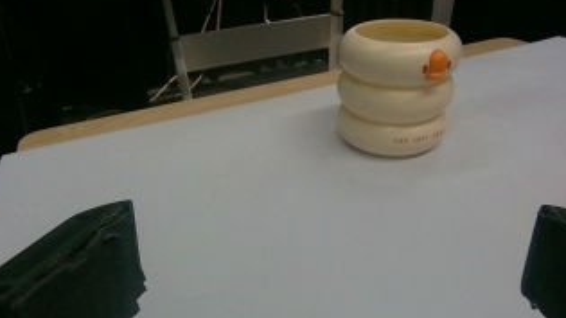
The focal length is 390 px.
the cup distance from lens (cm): 30
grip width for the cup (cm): 9
